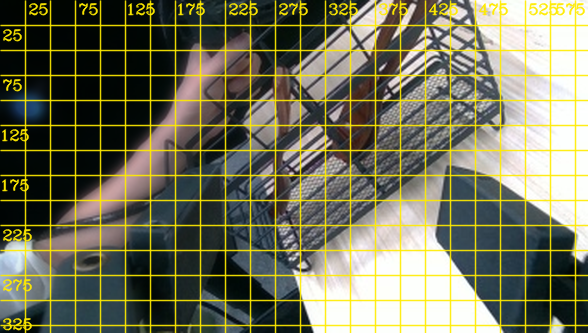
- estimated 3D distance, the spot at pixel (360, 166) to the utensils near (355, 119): 3.9 centimetres
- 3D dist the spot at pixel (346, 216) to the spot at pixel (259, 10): 18.6 centimetres
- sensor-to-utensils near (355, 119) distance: 26.0 centimetres
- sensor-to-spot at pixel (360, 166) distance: 24.2 centimetres
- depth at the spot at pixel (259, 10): 29.2 centimetres
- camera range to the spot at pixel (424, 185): 27.8 centimetres
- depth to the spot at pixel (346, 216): 28.1 centimetres
